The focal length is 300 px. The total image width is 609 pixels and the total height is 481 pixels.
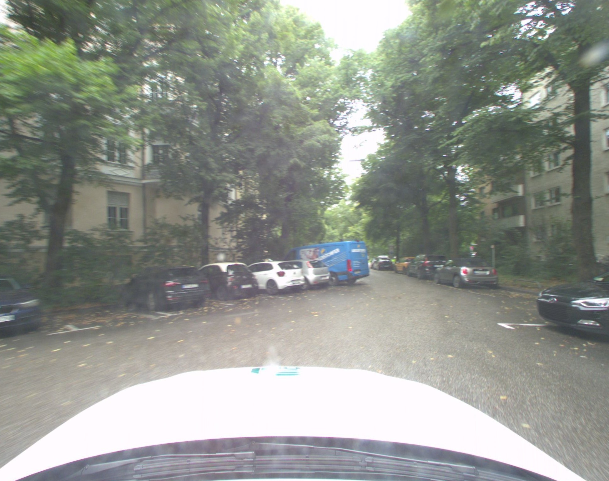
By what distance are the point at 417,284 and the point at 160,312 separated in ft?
42.4

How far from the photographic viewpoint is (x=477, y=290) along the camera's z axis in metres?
13.9

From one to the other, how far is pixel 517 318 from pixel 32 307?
11.2 metres

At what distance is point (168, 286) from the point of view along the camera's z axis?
8751 mm

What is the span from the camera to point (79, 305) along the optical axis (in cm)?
1026

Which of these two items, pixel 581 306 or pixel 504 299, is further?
pixel 504 299

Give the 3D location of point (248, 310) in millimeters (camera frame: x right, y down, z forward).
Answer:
(-1655, 1982, 8469)

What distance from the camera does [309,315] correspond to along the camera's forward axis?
777cm

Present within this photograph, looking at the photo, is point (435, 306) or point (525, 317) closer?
point (525, 317)

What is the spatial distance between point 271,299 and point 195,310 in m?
2.93

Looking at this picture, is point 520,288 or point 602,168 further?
point 602,168

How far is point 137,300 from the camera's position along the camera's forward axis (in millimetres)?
10110

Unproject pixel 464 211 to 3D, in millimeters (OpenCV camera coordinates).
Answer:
(16817, -2998, 34837)

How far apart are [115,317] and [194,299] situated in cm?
221

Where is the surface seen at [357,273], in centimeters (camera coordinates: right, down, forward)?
(255, 168, 1571)

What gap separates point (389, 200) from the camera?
3393 centimetres

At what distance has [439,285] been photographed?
16483 millimetres

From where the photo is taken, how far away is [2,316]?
5494 mm

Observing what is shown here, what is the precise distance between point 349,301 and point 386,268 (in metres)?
25.5

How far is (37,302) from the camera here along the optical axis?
6.36m

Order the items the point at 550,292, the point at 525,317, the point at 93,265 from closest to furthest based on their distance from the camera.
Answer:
the point at 550,292 → the point at 525,317 → the point at 93,265

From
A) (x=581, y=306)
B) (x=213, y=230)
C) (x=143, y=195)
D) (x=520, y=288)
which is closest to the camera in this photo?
(x=581, y=306)

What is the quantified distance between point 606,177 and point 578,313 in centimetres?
2188
